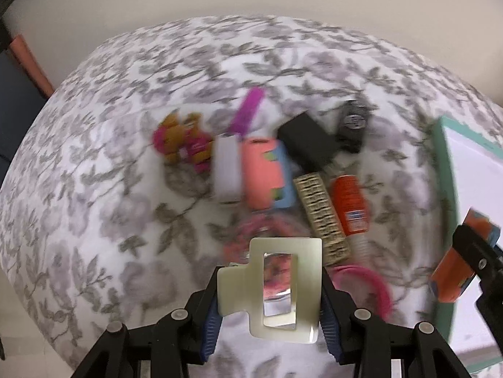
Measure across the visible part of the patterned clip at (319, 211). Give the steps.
True size ≈ 8.0 cm
Endpoints: (305, 175), (340, 263)
Size in pixels = √((340 - 305)² + (263 - 175)²) = 95 px
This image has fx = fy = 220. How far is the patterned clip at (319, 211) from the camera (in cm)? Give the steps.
Distance from the camera = focal length · true size / size in pixels = 220 · 8.0 / 95 = 18.5 cm
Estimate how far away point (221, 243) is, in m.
0.188
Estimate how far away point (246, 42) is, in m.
0.289
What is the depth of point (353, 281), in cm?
17.3
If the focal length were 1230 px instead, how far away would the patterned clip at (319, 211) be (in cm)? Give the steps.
Distance from the camera = focal length · true size / size in pixels = 1230 · 8.0 / 95 = 103.6 cm
